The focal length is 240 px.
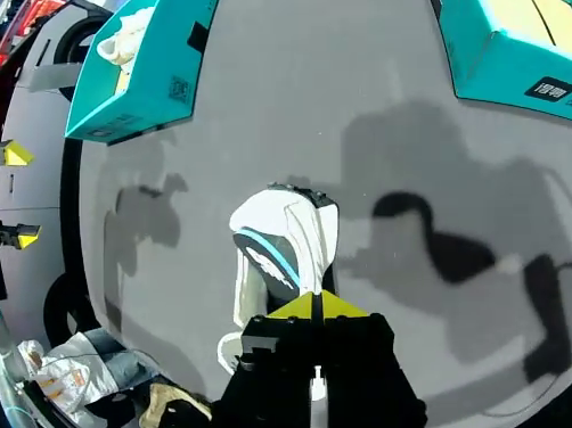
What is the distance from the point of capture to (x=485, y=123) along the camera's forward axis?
0.197 metres

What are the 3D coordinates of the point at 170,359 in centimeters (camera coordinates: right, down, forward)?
(-29.0, 34.7, 45.8)

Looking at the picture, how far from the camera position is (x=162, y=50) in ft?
0.892

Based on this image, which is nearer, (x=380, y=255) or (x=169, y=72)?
(x=380, y=255)

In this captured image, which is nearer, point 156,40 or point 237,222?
point 237,222

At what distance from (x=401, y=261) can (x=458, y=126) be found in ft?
0.573

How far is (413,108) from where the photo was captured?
0.235 m

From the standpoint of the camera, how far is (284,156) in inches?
11.96

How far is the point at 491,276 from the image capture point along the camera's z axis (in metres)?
0.206

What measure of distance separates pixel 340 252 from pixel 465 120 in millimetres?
224

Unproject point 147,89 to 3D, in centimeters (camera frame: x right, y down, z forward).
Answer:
(-20.4, -17.1, 26.9)

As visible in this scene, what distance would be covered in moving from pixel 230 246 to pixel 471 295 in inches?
13.14

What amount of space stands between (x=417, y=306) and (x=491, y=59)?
28.1 cm

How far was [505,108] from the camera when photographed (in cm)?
18.2

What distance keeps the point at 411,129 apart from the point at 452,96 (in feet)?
0.239

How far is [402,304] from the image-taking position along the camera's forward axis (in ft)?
0.837

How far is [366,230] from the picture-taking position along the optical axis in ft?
0.882

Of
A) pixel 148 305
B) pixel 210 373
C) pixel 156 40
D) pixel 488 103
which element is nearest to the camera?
pixel 488 103

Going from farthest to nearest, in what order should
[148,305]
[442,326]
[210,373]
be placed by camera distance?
[148,305] → [210,373] → [442,326]

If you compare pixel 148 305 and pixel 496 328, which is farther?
pixel 148 305

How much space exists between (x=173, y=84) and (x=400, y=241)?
1.294 ft

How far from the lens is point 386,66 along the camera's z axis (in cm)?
24.1

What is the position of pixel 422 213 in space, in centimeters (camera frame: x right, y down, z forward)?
(15.2, 0.0, 24.1)
